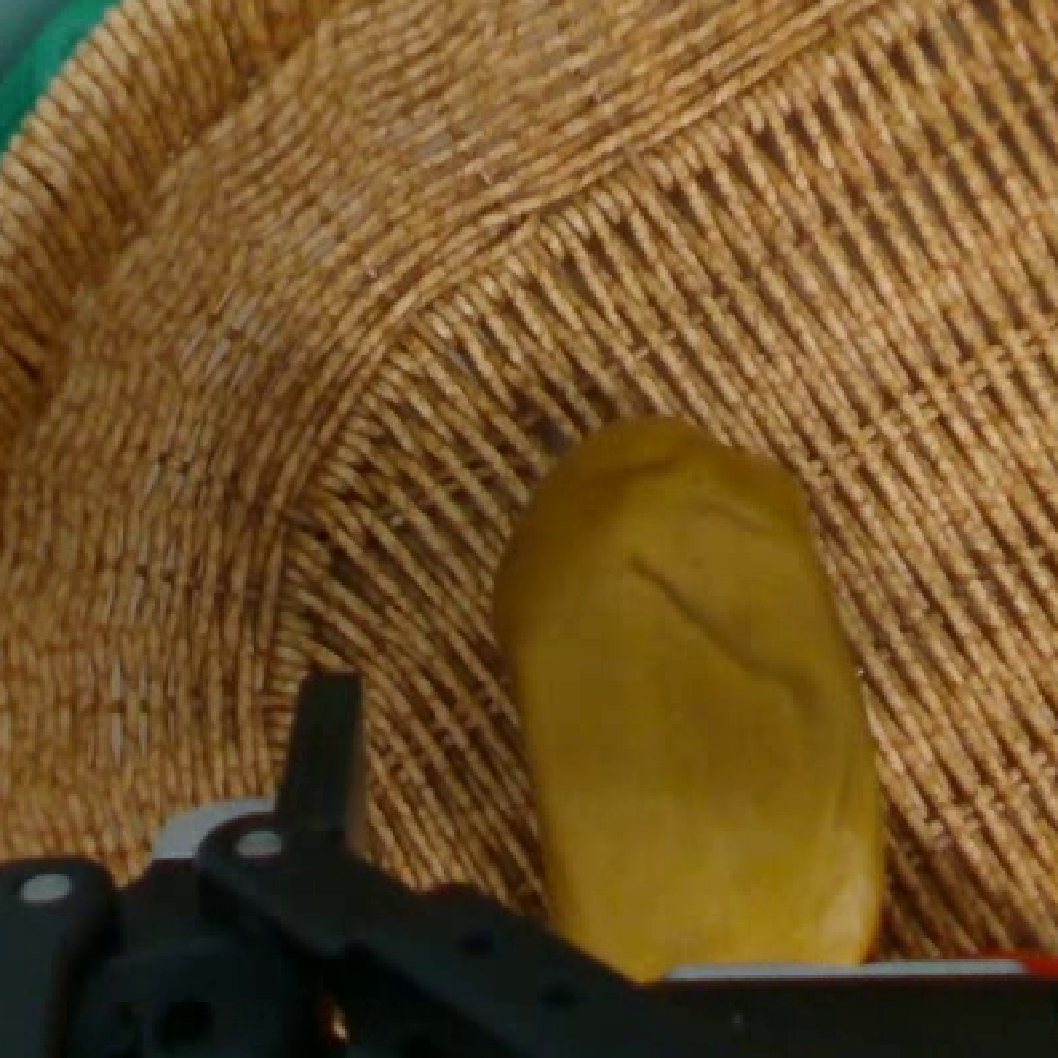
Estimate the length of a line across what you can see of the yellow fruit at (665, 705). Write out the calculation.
Real size: about 4.6 cm
Endpoints: (522, 733), (855, 670)
Size in the image = sqrt((855 - 522)^2 + (733 - 670)^2) = 339 px
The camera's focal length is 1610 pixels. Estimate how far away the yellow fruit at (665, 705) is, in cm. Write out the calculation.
Distance = focal length * real size / size in the image = 1610 * 4.6 / 339 = 21.8 cm
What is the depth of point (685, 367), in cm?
27.3
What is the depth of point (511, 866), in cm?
26.7
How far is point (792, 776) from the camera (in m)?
0.215
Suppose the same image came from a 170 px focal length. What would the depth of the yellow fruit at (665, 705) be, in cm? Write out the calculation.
Distance = focal length * real size / size in the image = 170 * 4.6 / 339 = 2.3 cm
